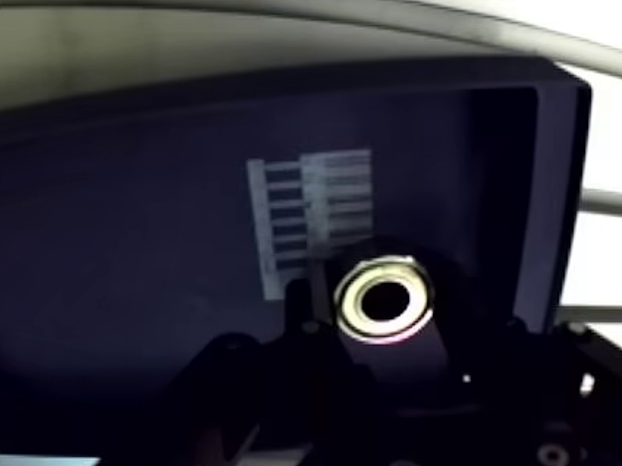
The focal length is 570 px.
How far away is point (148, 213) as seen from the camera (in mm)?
168

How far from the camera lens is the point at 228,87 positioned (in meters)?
0.142

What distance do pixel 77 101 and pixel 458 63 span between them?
0.107 metres

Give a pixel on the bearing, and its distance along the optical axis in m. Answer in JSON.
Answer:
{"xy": [386, 301], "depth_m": 0.179}

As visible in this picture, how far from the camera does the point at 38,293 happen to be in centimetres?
18.0

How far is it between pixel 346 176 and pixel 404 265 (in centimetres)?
3.3

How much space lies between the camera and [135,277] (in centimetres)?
17.9

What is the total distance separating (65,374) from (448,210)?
15.3 cm

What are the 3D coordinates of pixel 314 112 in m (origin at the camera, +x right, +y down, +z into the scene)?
(0.001, -0.034, 0.155)

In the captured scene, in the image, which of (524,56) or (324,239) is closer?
(524,56)

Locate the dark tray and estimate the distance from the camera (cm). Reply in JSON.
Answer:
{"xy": [107, 242], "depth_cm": 17.2}

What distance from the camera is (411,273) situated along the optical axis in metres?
0.172

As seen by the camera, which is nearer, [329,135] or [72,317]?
[329,135]

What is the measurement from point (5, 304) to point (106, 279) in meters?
0.044

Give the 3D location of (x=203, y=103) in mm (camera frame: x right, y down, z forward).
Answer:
(-26, -31, 132)

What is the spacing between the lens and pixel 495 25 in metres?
0.154

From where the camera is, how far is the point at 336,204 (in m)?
0.169

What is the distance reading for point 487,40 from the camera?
15.6cm

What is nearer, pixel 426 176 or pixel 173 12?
pixel 173 12
